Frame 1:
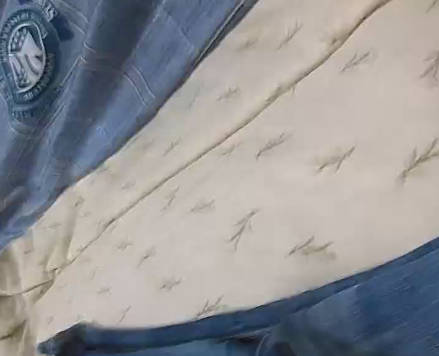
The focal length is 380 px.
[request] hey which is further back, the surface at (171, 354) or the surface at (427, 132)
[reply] The surface at (171, 354)
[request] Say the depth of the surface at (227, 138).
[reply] 27.9 centimetres
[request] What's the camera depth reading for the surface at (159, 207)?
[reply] 31.7 centimetres
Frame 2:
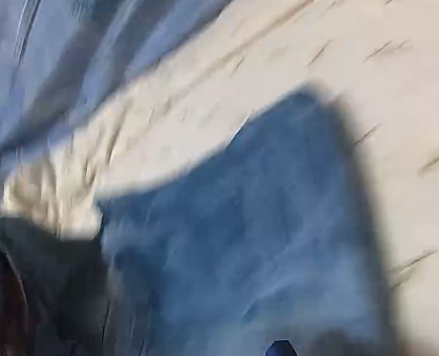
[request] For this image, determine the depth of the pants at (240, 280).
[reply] 17.8 centimetres
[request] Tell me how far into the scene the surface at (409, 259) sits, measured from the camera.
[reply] 13.4 centimetres
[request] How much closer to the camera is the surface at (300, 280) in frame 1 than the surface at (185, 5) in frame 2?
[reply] 25.3 centimetres
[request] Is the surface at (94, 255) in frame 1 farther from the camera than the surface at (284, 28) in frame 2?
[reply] Yes
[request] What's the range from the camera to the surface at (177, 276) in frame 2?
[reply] 21.7 centimetres
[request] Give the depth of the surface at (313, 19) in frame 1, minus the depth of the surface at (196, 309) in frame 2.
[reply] 3.6 centimetres
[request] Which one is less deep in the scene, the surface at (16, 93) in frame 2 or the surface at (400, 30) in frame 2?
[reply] The surface at (400, 30) in frame 2
